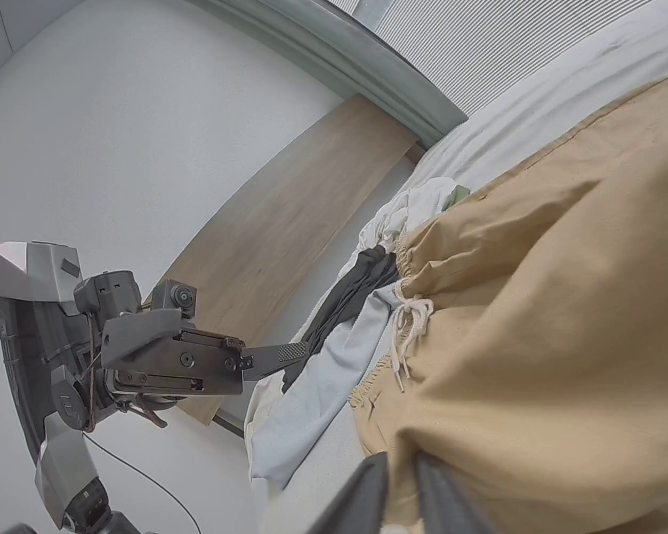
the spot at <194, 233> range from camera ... 98.8 centimeters
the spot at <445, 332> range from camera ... 22.5 centimeters
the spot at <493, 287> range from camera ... 20.2 centimeters
